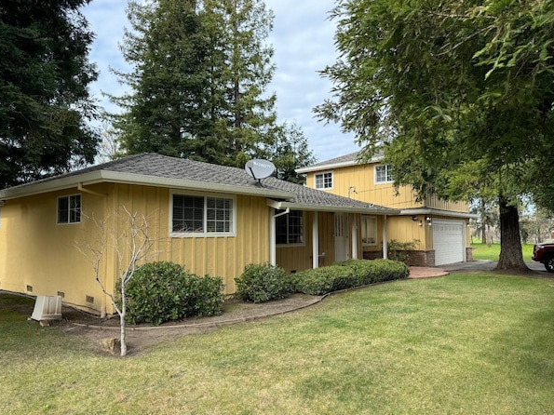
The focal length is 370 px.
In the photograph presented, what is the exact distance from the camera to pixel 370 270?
438 inches

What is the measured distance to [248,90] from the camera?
2364 centimetres

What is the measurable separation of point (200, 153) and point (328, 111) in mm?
18332

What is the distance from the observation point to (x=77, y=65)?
1002cm

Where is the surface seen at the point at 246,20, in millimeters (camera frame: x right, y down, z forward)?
(-1993, -12147, 24206)

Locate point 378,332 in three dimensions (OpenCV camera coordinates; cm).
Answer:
(157, 194, 578)

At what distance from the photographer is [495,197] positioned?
1261cm

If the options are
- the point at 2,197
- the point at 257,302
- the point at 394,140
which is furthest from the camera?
the point at 2,197

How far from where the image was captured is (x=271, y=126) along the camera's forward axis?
76.3ft

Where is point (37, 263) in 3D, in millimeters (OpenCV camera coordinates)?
(-5993, 1411, 9366)

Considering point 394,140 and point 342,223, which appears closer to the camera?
point 394,140

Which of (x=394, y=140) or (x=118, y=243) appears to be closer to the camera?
(x=394, y=140)

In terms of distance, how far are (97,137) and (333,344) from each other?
10.9 meters

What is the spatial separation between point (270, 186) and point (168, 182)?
3635 mm

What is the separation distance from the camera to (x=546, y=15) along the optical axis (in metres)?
2.36

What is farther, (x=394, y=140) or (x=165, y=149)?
(x=165, y=149)

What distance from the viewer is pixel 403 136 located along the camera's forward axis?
4.03m

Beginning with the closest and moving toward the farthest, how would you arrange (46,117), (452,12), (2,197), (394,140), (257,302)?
(452,12)
(394,140)
(46,117)
(257,302)
(2,197)

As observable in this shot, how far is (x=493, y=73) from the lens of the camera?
323 cm

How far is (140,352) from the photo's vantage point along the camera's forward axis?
497 cm

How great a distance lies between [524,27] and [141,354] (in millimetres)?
5222

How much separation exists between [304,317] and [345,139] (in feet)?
10.8

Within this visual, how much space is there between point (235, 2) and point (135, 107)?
9481 mm
